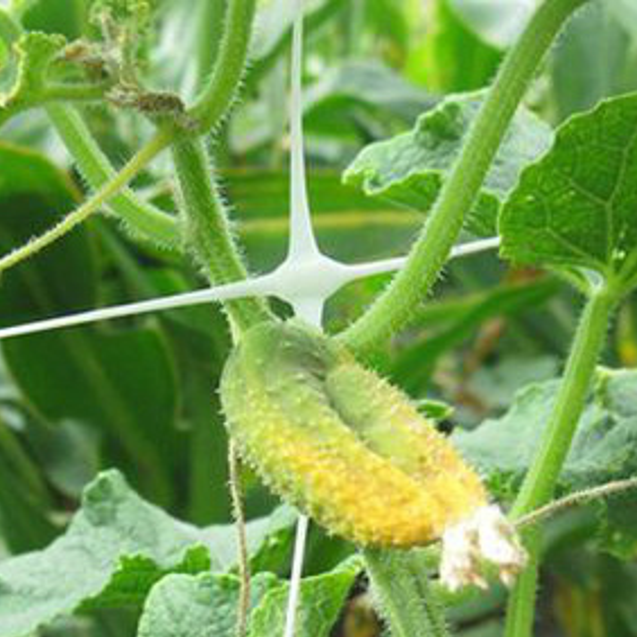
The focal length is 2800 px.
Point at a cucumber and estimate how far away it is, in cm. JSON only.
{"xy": [342, 441], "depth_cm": 64.6}
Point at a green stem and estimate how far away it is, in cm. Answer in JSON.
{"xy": [531, 534], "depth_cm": 78.0}
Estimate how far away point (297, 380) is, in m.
0.67
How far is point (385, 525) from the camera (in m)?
0.63
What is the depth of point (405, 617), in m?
0.72
